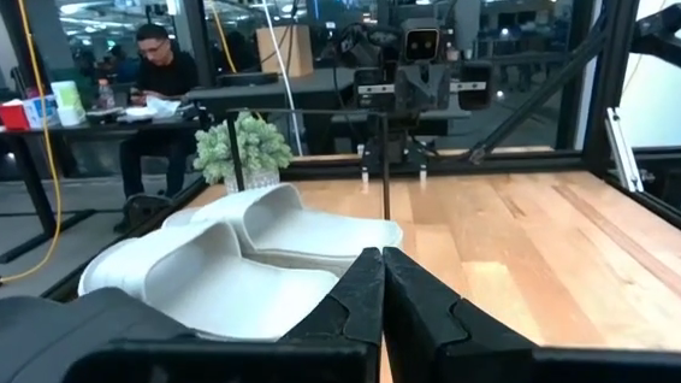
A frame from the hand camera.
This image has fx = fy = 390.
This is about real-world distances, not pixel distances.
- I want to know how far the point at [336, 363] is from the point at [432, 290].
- Taking depth into account, the point at [336, 363] and the point at [432, 290] are 4.5 cm apart.
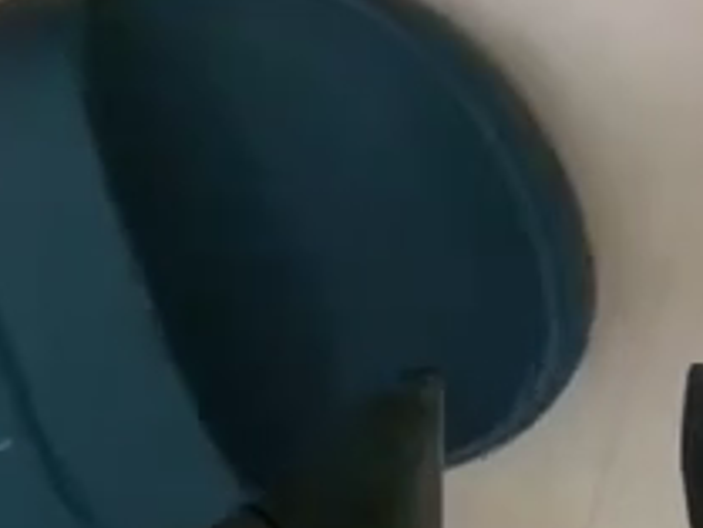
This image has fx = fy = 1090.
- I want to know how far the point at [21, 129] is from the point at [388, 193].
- Taking depth into account, the point at [21, 129] and the point at [388, 193] are 5.2 cm apart.
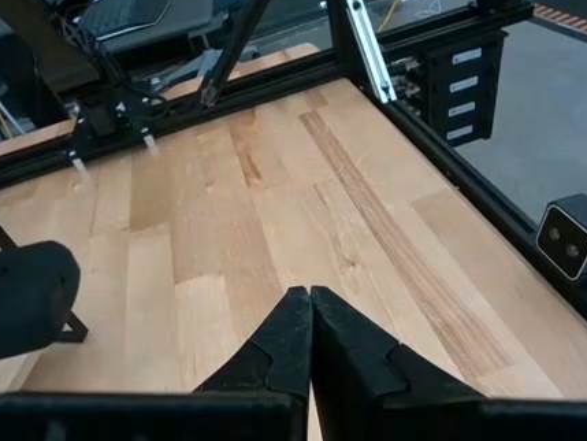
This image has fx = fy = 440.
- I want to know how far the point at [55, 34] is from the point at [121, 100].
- Taking depth into account, the point at [55, 34] and the point at [121, 100] are 14.0 cm apart.
